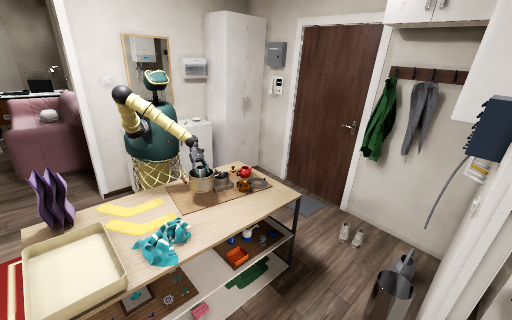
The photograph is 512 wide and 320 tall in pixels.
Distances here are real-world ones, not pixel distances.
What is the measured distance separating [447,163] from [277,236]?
5.199 feet

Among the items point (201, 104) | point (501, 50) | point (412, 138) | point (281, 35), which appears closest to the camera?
point (501, 50)

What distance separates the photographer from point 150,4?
2.48 metres

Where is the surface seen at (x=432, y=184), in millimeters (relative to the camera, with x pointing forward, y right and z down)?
(2132, 1596, 222)

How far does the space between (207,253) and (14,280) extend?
1.54m

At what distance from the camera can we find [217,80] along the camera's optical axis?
3031 millimetres

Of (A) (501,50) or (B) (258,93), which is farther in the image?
(B) (258,93)

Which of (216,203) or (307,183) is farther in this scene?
(307,183)

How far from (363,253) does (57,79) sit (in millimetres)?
7187

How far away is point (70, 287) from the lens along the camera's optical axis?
0.97 meters

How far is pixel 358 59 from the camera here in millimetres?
2350

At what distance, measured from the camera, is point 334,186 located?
9.567 feet

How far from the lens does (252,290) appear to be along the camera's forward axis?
1774 mm

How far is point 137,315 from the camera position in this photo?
1.23 meters

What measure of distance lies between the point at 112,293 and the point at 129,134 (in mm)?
1210

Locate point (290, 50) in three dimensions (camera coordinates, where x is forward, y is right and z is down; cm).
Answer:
(288.5, 42.2, -134.0)

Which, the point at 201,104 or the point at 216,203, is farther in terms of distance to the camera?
the point at 201,104

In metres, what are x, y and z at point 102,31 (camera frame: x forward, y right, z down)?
(2.289, -1.490, -1.247)

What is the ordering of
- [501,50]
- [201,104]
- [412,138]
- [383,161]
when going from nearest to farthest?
[501,50] < [412,138] < [383,161] < [201,104]

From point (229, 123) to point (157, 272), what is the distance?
7.642 feet

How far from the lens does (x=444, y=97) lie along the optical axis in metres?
1.92

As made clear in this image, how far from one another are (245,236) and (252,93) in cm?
213.1

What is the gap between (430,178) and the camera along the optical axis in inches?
83.94
